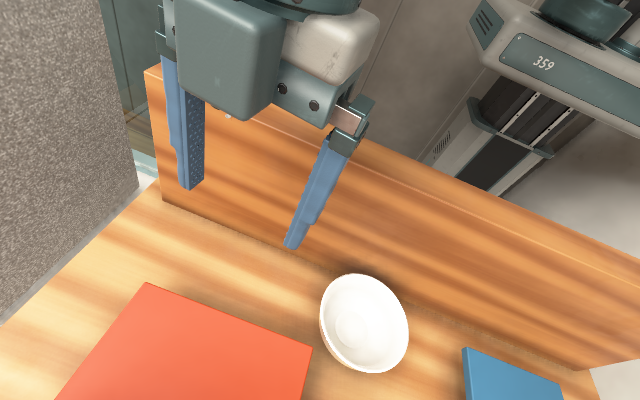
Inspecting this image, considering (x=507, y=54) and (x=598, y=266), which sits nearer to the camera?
(x=598, y=266)

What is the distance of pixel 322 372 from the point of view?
320 millimetres

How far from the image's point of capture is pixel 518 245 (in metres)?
0.288

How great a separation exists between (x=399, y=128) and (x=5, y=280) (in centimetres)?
144.3

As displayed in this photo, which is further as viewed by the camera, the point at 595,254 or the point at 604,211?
the point at 604,211

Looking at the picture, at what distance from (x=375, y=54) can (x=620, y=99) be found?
2.422ft

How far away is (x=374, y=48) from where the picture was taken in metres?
1.041

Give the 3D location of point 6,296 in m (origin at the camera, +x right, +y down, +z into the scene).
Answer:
(-0.959, 0.295, 0.867)

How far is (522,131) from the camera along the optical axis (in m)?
0.812

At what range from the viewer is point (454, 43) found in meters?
0.969

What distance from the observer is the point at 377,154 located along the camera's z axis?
0.291m

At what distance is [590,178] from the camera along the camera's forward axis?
3.101 ft

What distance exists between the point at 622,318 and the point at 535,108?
2.073ft

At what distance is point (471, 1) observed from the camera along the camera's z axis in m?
0.884

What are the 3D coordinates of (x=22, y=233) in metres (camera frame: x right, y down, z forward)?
(-0.873, 0.098, 0.832)

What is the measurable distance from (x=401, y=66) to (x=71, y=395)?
1.172 metres

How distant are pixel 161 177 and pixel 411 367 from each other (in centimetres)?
39.5

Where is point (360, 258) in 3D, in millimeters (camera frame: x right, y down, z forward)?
(53, 76, 369)

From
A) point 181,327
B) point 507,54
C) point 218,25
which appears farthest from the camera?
point 507,54

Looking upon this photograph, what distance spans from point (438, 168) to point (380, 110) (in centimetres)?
37.8

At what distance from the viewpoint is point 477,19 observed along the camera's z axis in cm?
62.5

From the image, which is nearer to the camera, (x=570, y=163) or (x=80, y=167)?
(x=80, y=167)

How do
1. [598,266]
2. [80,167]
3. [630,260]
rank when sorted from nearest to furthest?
[598,266] → [630,260] → [80,167]
